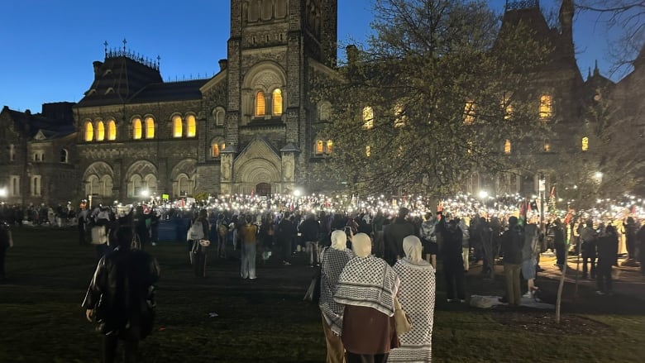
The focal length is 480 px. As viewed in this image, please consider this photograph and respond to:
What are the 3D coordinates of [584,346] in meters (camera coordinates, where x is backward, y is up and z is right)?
(-7.64, -2.63, 4.18)

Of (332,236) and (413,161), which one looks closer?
(332,236)

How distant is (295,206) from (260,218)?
16.2 ft

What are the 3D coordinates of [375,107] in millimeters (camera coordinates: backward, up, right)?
(-18375, 2858, 2049)

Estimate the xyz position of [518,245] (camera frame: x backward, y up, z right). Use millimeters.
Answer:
(-10102, -1344, 4129)

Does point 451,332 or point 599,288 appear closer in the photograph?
point 451,332

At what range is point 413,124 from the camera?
17.1 meters

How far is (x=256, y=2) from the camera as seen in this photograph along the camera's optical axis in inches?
1543

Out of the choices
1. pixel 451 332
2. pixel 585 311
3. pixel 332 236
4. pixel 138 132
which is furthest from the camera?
pixel 138 132

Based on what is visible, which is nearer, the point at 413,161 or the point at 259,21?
the point at 413,161

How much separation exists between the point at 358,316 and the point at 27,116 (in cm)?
6080

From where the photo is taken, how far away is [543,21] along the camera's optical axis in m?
37.0

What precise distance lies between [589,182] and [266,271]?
951 centimetres

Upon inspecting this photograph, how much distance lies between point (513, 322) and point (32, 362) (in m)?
7.98

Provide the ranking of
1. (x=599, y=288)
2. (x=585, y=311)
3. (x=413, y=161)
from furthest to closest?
(x=413, y=161)
(x=599, y=288)
(x=585, y=311)

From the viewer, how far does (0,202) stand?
46.4 meters

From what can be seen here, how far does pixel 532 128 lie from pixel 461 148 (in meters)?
3.11

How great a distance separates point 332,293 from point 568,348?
431 cm

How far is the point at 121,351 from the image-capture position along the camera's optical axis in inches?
287

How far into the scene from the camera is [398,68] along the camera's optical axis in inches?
710

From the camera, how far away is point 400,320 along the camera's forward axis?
15.7 ft

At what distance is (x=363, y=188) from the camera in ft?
59.9

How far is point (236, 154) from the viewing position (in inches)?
1527
